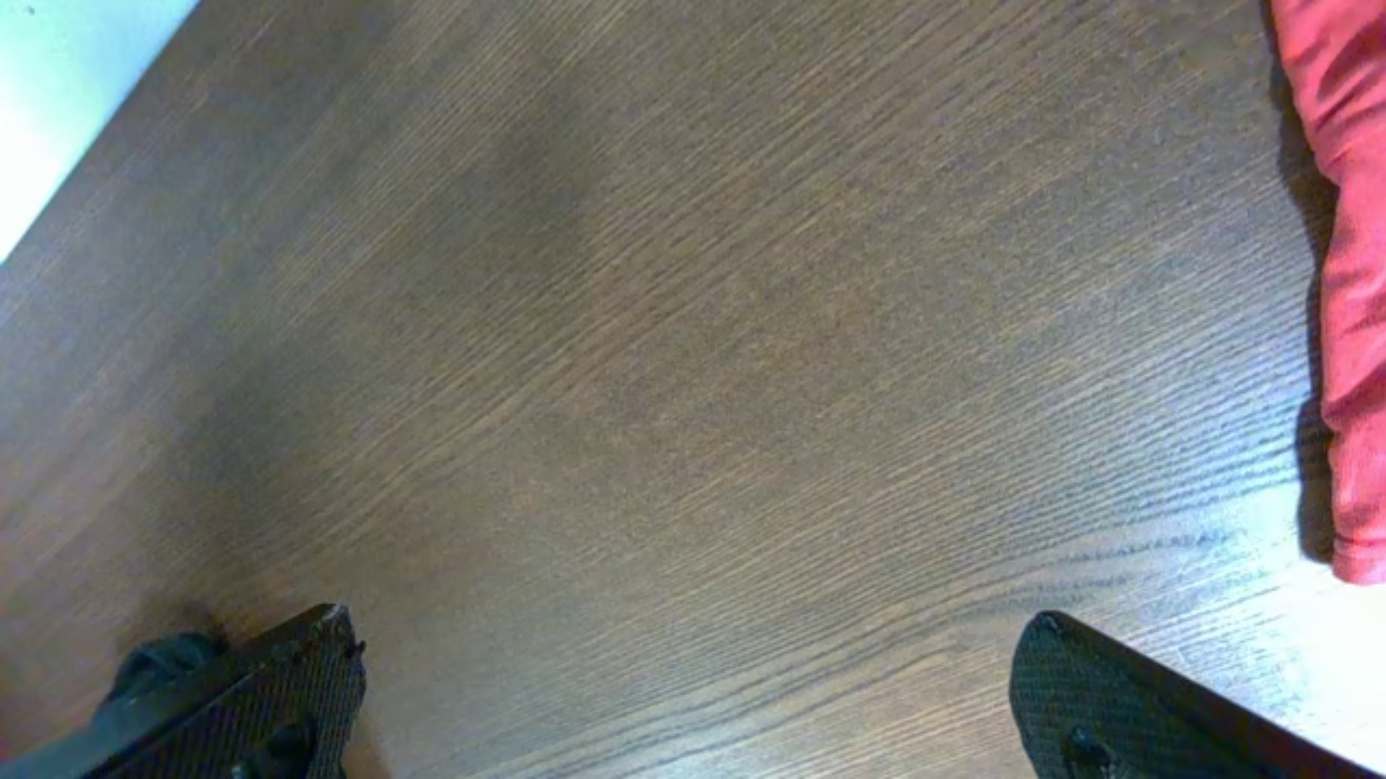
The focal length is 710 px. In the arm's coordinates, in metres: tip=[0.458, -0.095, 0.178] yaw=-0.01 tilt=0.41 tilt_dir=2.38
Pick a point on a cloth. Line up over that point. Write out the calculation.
Cloth: pixel (1345, 87)
Spot straight below the gripper: (836, 408)
Error right in the image ≈ 0.140 m
Error up in the image ≈ 0.102 m
Image right, in the arm's axes = (cos(yaw), sin(yaw)) = (cos(-0.01), sin(-0.01)) = (1.000, -0.010)
Image up, in the arm's axes = (-sin(yaw), cos(yaw)) = (0.010, 1.000)
Move = error right * image right + error up * image up = 0.140 * (1.000, -0.010) + 0.102 * (0.010, 1.000) = (0.141, 0.101) m
New position = tip + move = (0.458, -0.095) + (0.141, 0.101) = (0.599, 0.006) m
Distance to move = sqrt(0.141^2 + 0.101^2) = 0.173 m
Already lined up (within 0.02 m)? 0.173 >= 0.02, so no
